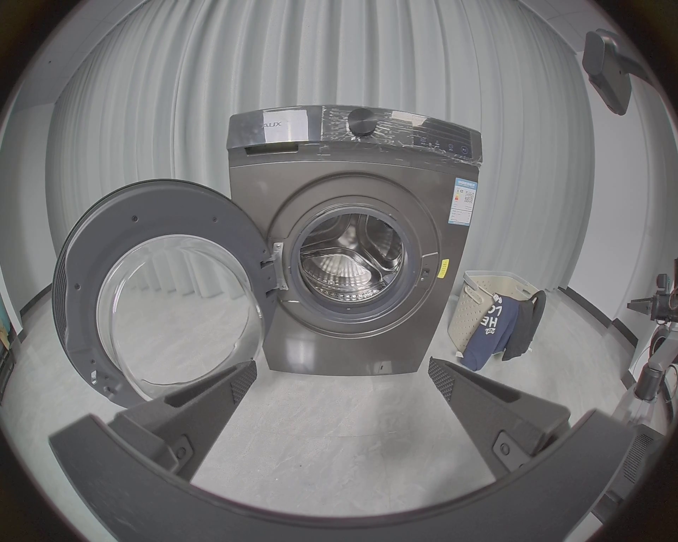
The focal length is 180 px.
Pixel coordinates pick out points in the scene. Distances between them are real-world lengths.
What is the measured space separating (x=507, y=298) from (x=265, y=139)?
2.928 feet

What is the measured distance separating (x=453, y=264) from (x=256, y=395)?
0.781 m

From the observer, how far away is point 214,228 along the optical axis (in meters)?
0.274

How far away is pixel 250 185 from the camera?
365 millimetres

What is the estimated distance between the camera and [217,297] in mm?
1098

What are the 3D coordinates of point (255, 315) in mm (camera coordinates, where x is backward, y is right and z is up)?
(-317, -155, -82)

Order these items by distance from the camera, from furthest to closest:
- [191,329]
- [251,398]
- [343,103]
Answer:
[191,329] > [343,103] > [251,398]

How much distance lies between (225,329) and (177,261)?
59.6 centimetres

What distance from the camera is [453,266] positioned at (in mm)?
447

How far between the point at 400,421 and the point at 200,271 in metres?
1.277

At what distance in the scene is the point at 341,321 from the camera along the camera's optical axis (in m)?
0.523

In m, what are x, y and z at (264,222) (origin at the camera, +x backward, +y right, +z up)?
(-0.404, -0.174, 0.113)

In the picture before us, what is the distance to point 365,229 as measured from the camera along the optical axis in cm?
69.9

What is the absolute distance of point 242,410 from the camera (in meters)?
0.497

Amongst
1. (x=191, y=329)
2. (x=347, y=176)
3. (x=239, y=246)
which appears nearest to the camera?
(x=239, y=246)

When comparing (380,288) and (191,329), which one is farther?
(191,329)

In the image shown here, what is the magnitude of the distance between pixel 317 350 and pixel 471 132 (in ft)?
2.458

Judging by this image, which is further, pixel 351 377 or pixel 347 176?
pixel 351 377

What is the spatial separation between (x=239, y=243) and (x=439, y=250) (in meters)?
0.458

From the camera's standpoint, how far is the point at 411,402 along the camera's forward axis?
0.555 metres

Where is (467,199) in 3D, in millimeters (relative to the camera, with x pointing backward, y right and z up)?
(-369, 309, 171)

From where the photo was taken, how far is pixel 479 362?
0.588m

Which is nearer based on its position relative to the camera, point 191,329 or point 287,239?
point 287,239
